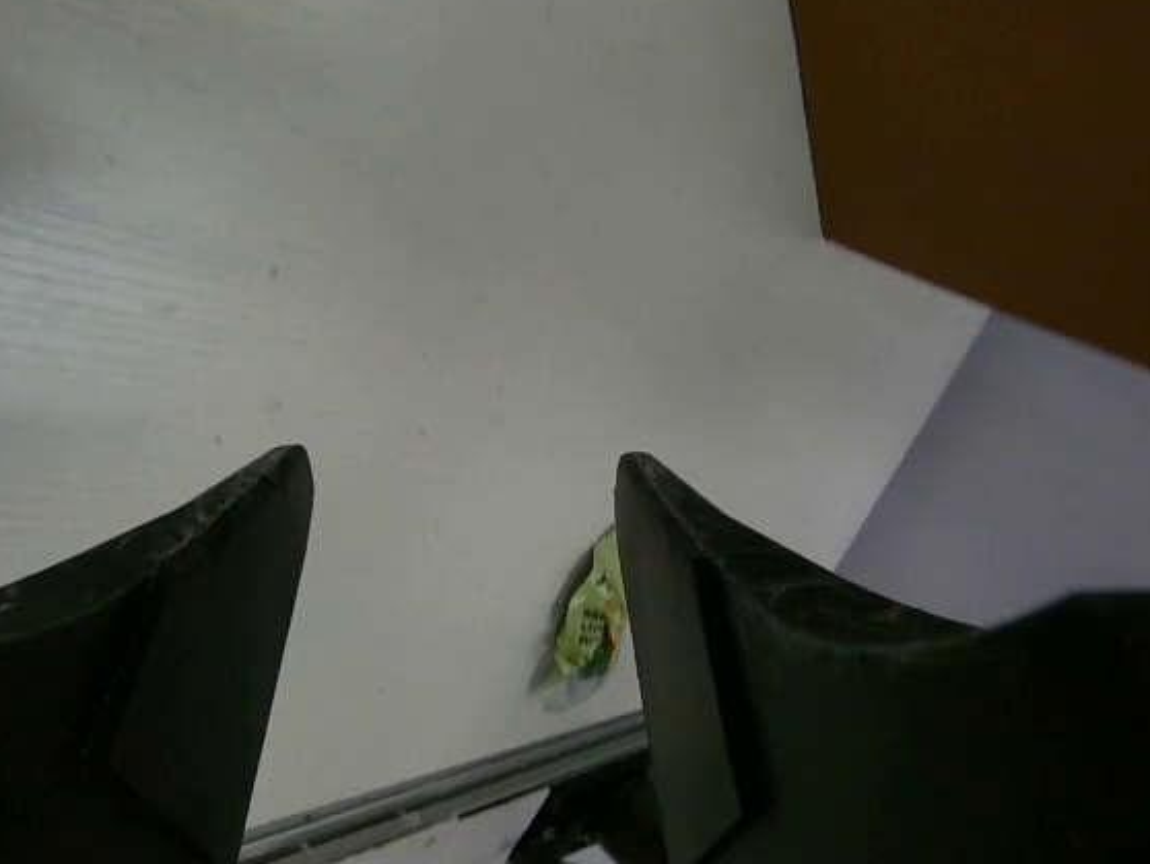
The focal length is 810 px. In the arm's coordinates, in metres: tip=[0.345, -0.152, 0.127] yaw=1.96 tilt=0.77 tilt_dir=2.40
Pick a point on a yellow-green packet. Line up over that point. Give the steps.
Yellow-green packet: pixel (588, 623)
Where the gripper would land: (208, 271)
Gap right in the picture ≈ 0.151 m
Gap up in the picture ≈ -0.247 m
Picture right, in the arm's axes = (cos(yaw), sin(yaw)) = (cos(1.96), sin(1.96)) = (-0.379, 0.925)
Picture up, in the arm's axes = (-sin(yaw), cos(yaw)) = (-0.925, -0.379)
Move = gap right × picture right + gap up × picture up = 0.151 × (-0.379, 0.925) + (-0.247) × (-0.925, -0.379) = (0.171, 0.233) m
New position = tip + move = (0.345, -0.152) + (0.171, 0.233) = (0.516, 0.081) m
Distance to move = √(0.171² + 0.233²) = 0.289 m
Lined up already (within 0.02 m)? 0.289 ≥ 0.02, so no
